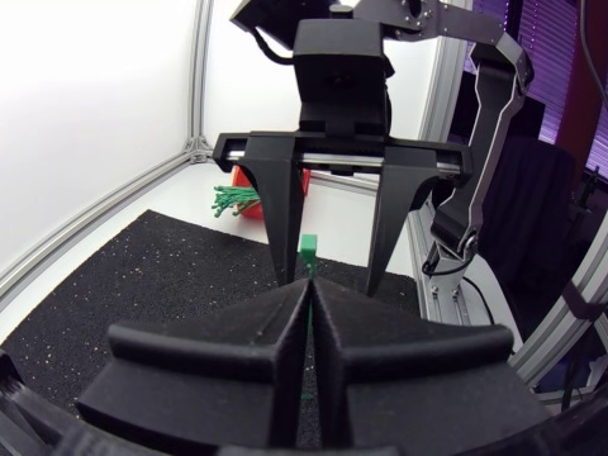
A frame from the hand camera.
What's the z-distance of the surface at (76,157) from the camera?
45.7 cm
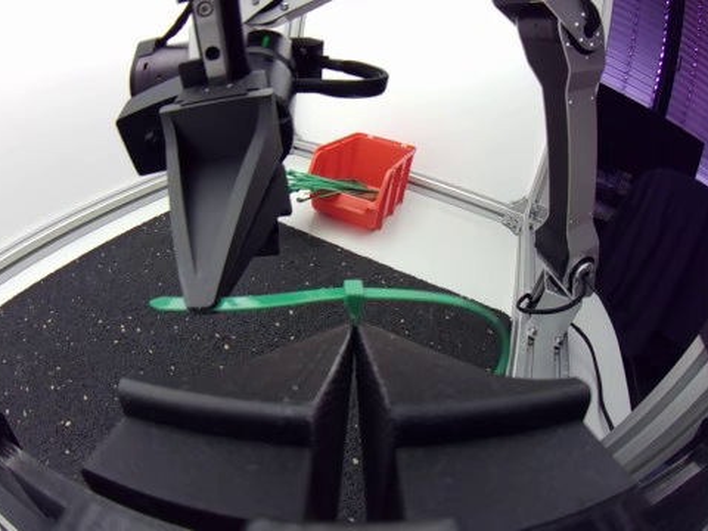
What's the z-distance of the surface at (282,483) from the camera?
3.2 cm
